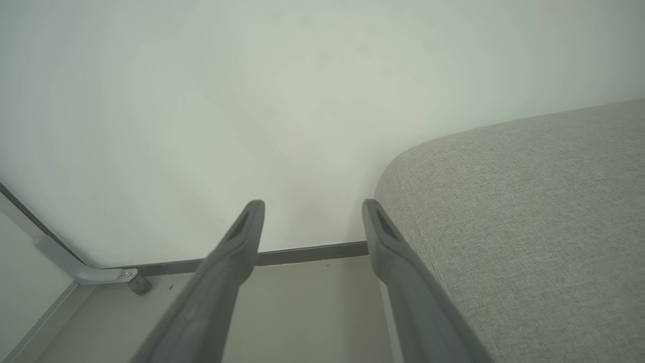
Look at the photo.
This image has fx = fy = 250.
Which of the two, the pale wall at <302, 101> or the spot at <324, 254>, is further from the camera?
spot at <324, 254>
Based on this photo, what's the distance between the dark baseboard at <312, 252> and the spot at <422, 74> in cm?
45.8
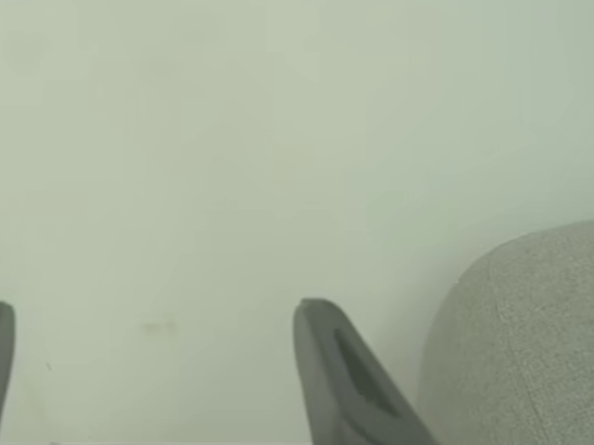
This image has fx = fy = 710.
Which of the two, the spot at <91, 435> or the spot at <242, 275>, is further from the camera?
spot at <91, 435>
Based on this photo, what's the distance between the spot at <91, 435> and the spot at <36, 361> in cm?
11.2
